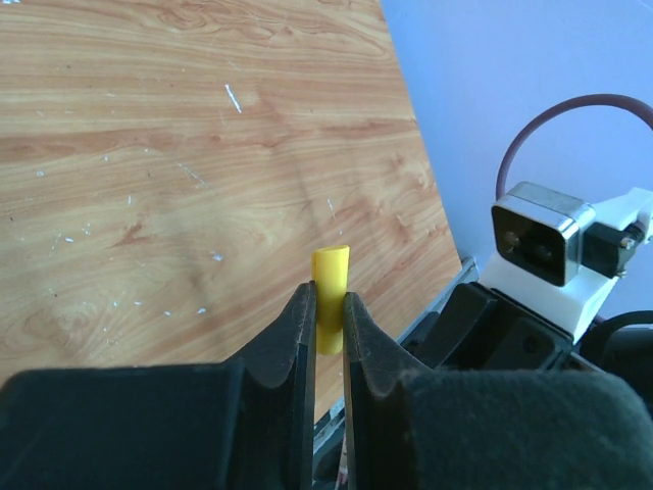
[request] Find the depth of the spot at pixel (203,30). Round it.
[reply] 0.34 meters
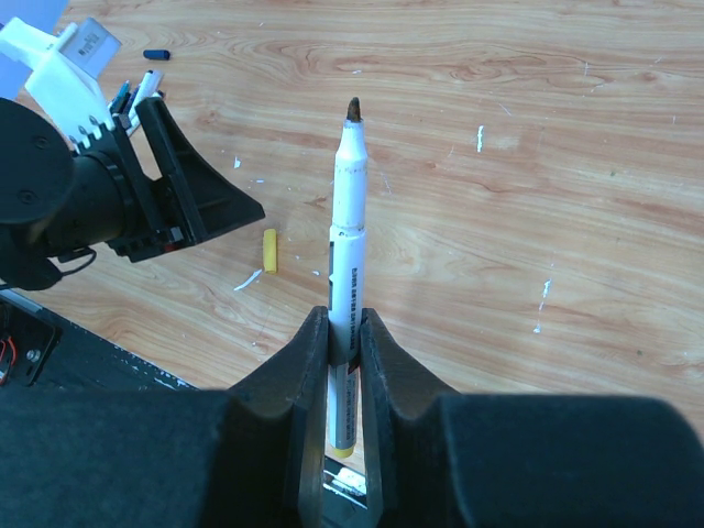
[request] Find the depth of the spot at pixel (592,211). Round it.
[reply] 0.32 meters
